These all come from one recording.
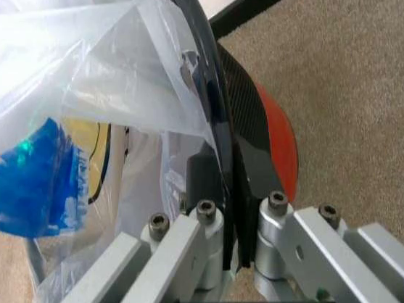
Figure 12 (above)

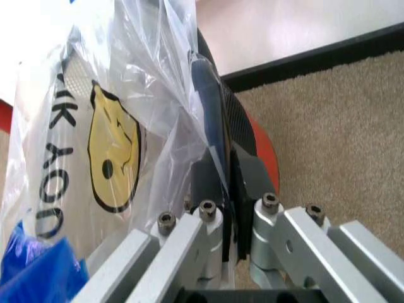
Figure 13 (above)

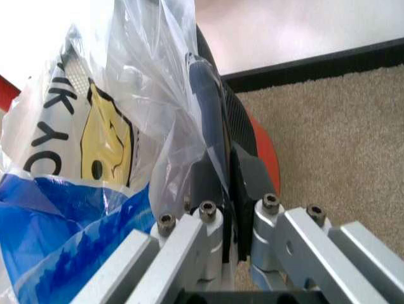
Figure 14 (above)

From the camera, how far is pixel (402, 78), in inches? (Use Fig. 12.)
13.0 inches
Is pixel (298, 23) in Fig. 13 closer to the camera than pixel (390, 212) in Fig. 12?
no
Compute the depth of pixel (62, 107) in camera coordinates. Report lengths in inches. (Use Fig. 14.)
6.8 inches
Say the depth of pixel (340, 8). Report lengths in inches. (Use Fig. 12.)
15.5 inches
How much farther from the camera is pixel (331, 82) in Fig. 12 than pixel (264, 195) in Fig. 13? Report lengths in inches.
11.4 inches
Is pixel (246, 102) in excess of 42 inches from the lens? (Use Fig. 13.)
no
